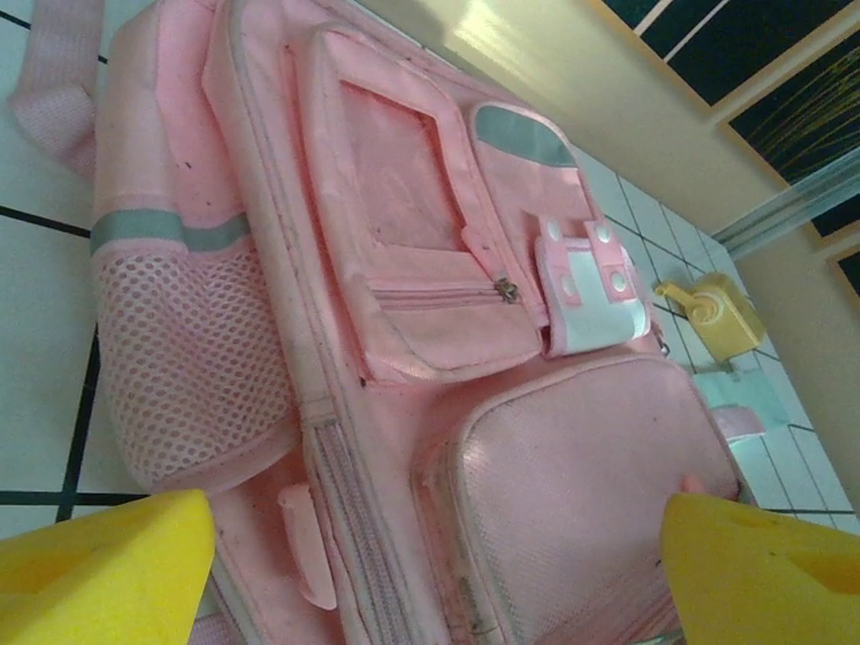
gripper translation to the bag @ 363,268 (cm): left: 3 / up: 0 / forward: 12
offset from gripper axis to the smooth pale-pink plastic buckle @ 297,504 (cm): left: 4 / down: 5
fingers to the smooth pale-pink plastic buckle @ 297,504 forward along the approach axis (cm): 6
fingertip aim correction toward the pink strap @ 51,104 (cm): left: 16 / up: 6
